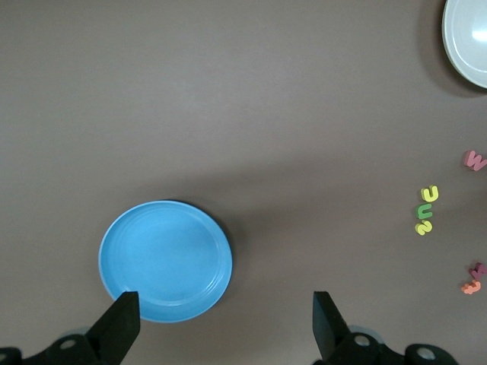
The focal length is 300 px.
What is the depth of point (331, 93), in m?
0.436
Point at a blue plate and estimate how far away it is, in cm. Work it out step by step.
Location: (164, 251)
Endpoints: (99, 261), (231, 261)
Apparent span = 231 - 99 = 132 px
True span ≈ 19.7 cm
Distance from the camera = focal length * true span / apparent span = 300 * 19.7 / 132 = 44.8 cm
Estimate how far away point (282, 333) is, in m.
0.510
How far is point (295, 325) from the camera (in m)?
0.509
